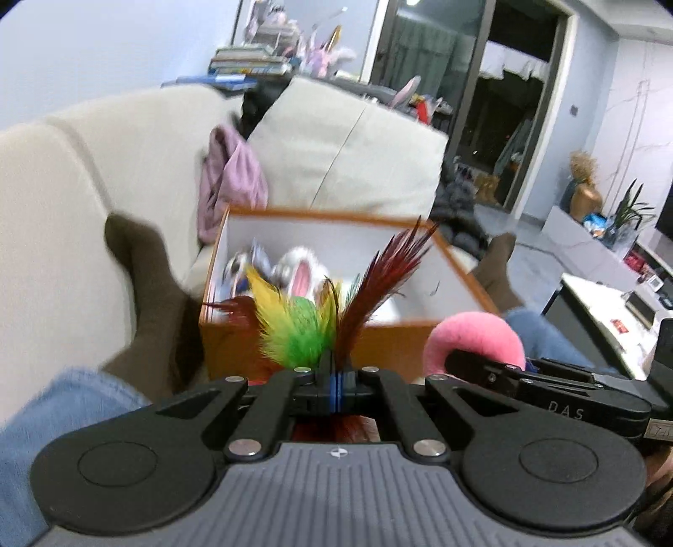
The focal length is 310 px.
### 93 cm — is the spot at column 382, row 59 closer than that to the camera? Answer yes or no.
no

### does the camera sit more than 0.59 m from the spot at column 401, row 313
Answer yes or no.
no

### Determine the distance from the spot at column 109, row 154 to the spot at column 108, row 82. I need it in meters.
approx. 0.369 m

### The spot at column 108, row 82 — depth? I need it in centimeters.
approx. 43.1 cm

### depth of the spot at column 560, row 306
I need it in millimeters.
approx. 788 mm

